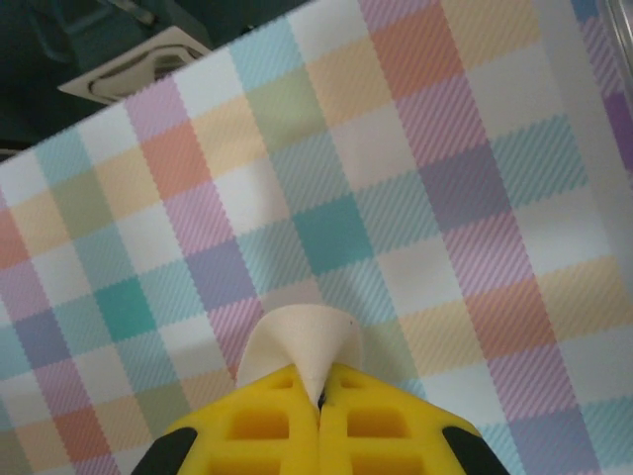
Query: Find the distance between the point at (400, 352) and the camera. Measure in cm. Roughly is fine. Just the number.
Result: 52
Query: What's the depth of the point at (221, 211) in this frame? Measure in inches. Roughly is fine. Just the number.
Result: 21
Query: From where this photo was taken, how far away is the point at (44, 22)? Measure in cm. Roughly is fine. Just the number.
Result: 242
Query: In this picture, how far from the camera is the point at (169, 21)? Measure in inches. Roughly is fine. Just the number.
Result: 90
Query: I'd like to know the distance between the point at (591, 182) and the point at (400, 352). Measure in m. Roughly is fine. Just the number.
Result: 0.31
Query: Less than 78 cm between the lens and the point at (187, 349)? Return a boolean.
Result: true
